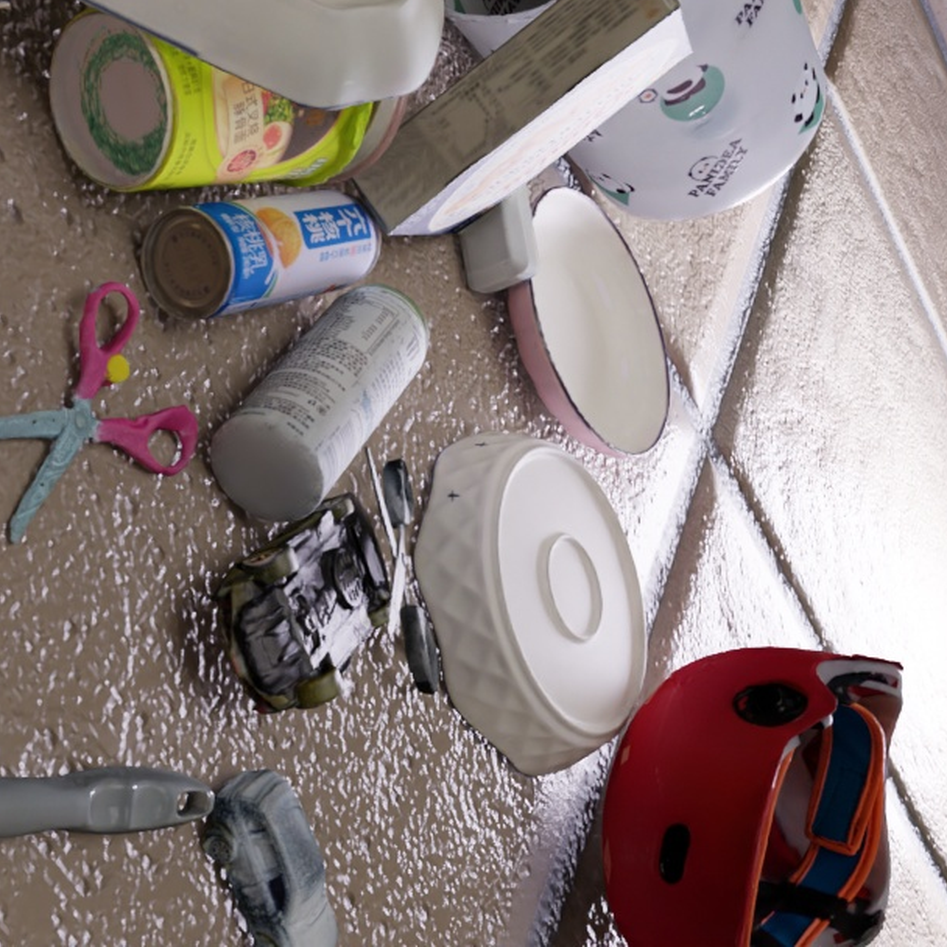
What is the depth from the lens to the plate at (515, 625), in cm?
83.7
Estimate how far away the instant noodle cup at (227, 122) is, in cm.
65.8
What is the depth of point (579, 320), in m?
0.956
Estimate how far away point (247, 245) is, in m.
0.674
